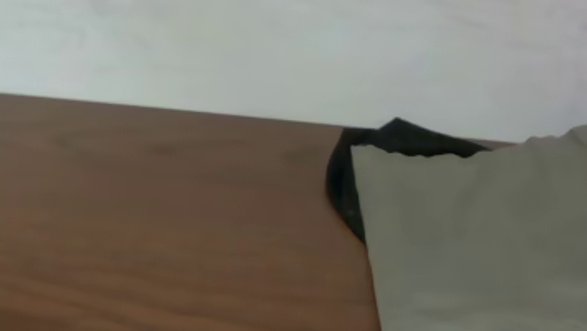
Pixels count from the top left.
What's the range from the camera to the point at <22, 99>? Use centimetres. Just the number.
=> 59.4
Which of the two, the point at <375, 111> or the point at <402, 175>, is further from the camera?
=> point at <375, 111>
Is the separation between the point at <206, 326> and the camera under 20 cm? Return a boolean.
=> false
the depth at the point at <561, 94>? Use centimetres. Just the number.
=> 59.2
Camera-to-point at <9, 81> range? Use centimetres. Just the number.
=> 59.6
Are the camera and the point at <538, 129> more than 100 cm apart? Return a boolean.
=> false
